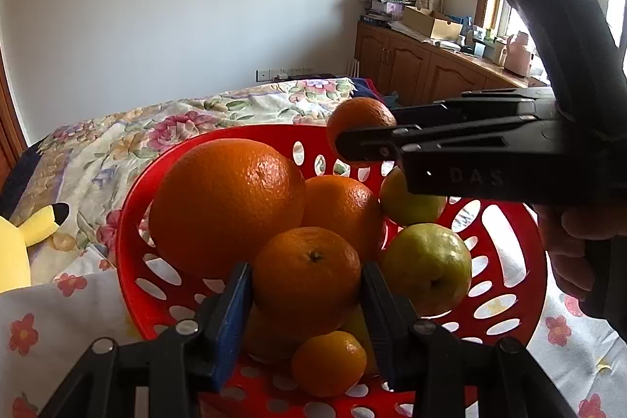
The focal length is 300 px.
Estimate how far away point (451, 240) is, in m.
0.157
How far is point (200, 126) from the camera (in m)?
0.967
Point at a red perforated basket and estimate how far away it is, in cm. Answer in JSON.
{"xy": [133, 222], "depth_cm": 14.0}
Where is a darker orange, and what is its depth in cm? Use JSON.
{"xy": [359, 116], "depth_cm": 16.9}
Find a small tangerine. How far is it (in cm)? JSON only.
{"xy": [329, 363], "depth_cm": 12.2}
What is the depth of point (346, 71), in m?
2.163
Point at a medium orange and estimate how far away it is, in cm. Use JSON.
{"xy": [306, 279], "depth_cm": 10.1}
